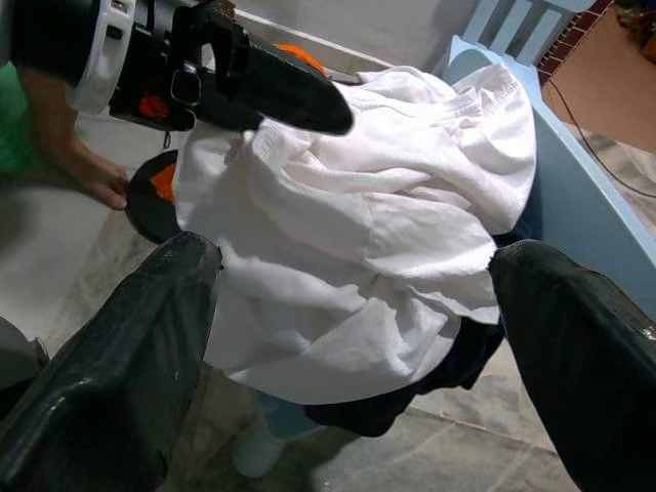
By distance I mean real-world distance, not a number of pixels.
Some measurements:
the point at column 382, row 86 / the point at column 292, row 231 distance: 225 millimeters
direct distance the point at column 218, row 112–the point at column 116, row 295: 177 millimeters
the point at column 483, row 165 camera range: 374 millimeters
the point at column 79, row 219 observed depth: 949 millimeters
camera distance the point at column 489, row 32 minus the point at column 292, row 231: 1005 millimeters
